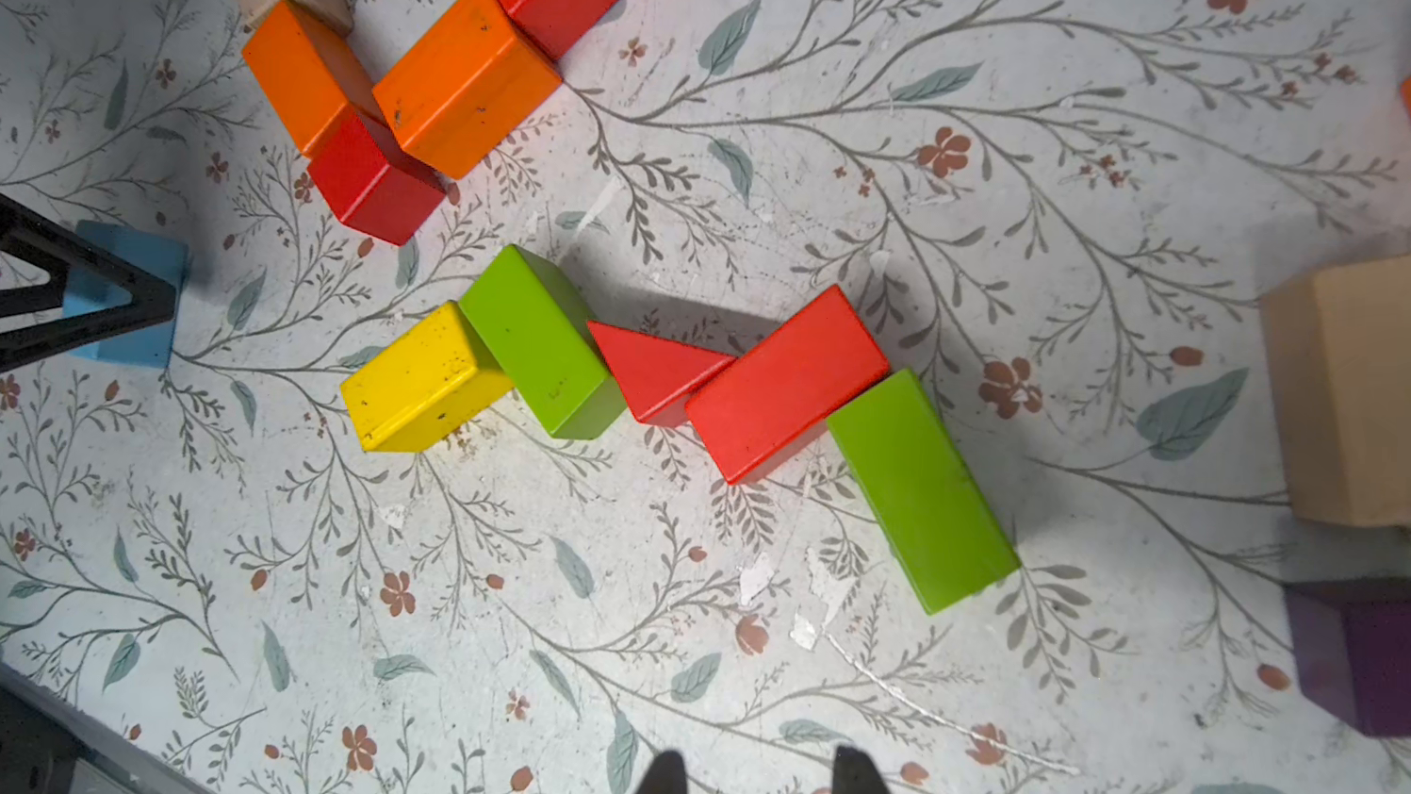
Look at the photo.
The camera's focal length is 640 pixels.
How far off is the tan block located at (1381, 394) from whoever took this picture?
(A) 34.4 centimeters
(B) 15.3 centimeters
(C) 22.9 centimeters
B
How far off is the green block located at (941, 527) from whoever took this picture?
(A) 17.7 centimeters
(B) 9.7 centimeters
A
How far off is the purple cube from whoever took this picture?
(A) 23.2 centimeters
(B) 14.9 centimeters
B
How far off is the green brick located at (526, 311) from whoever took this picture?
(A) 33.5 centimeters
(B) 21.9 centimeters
B
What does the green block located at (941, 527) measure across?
2.8 centimeters
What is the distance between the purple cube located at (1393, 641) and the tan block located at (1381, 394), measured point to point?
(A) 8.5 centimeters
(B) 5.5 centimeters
B
